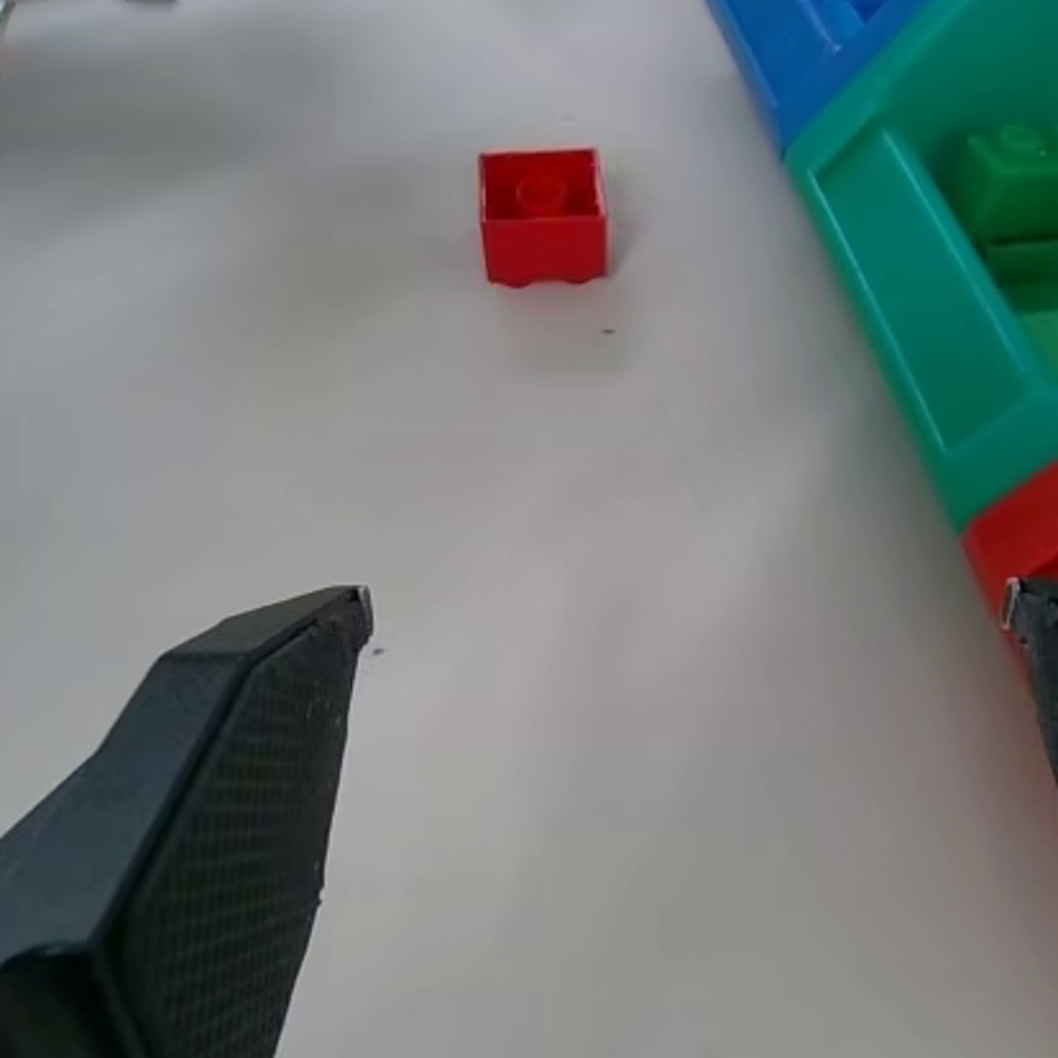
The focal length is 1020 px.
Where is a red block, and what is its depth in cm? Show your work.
Location: (543, 213)
Opposite edges: (544, 152), (544, 279)
Size in the image = 279 - 152 = 127 px
Physical size ≈ 3.4 cm
Distance = focal length · physical size / size in the image = 1020 · 3.4 / 127 = 27.3 cm
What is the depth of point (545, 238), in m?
0.260
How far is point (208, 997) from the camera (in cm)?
6.4
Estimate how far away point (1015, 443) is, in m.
0.182
